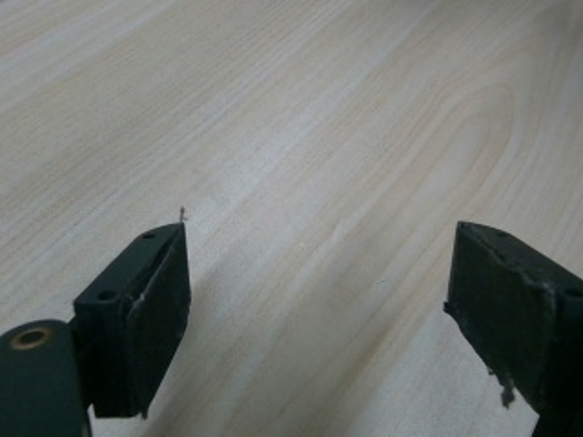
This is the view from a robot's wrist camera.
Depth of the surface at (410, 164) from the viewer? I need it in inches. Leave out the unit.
5.7
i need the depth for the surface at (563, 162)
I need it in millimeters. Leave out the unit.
156
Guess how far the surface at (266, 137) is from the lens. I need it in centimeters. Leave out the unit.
14.2
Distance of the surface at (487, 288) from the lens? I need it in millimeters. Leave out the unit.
79
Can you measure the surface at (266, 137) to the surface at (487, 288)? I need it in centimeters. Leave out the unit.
9.0
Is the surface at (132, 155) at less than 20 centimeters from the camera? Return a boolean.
true
